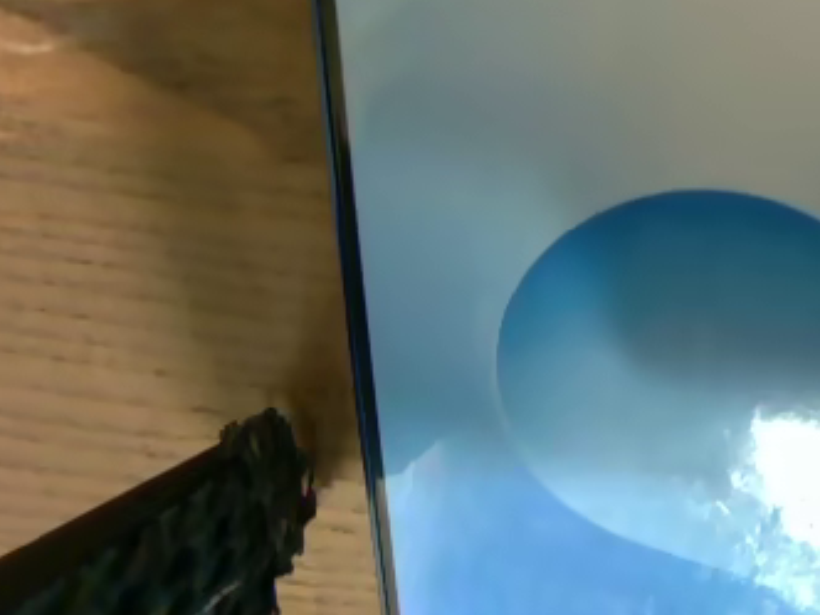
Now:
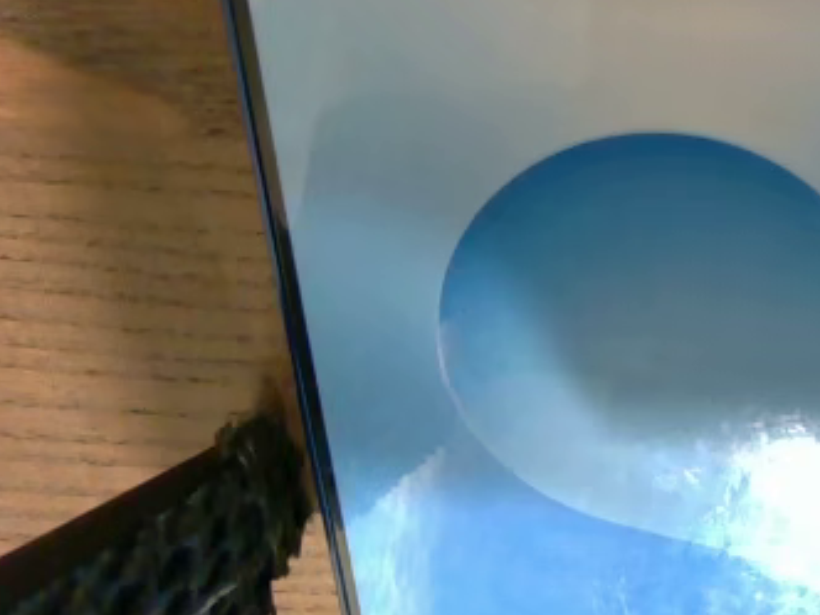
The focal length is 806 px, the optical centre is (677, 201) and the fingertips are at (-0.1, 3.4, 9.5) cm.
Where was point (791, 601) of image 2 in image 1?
out of view
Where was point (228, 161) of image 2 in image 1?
[302, 187]
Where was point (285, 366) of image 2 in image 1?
[338, 375]
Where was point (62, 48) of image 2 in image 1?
[157, 72]
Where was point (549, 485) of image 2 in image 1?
[585, 501]
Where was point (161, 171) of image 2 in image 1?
[239, 192]
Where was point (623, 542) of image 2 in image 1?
[652, 564]
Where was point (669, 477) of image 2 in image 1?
[703, 507]
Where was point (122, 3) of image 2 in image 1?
[215, 35]
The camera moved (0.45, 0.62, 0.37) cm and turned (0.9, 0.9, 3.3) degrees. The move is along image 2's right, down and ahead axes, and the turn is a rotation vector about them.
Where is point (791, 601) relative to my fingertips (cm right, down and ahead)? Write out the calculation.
Match in image 1: out of view, so can't triangulate
Estimated depth: about 9.1 cm
Right of the camera = (x - centre x) * depth / focal length = (791 - 677) * 9.1 / 806 = 1.3 cm
Down from the camera = (y - centre y) * depth / focal length = (601 - 201) * 9.1 / 806 = 4.5 cm
Offset = (right, down, depth) - fingertips = (1.3, 4.5, 9.1) - (-0.1, 3.4, 9.5) = (1.4, 1.1, -0.4) cm
Between the fingers? yes
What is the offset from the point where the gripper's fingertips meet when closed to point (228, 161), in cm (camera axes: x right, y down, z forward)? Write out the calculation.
Match in image 1: (302, 187)
Lens distortion: small
Without the rotation = (302, 187) rotated by (-0.9, -0.9, -3.3) degrees = (287, 222)
Shift in y = 222 - 161 = 61 px
Pixels from centre = 222 - 201 = 21 px
Depth = (focal length * move down - pixels from centre * move ahead) / shift = (806 * 0.62 - 21 * 0.37) / 61 = (499.72 - 7.77) / 61 = 491.95 / 61 = 8.1 cm
Right of the camera = (x - centre x) * depth / focal length = (228 - 677) * 8.1 / 806 = -4.5 cm
Down from the camera = (y - centre y) * depth / focal length = (161 - 201) * 8.1 / 806 = -0.4 cm
Offset = (right, down, depth) - fingertips = (-4.5, -0.4, 8.1) - (-0.1, 3.4, 9.5) = (-4.4, -3.8, -1.4) cm
Between the fingers? no
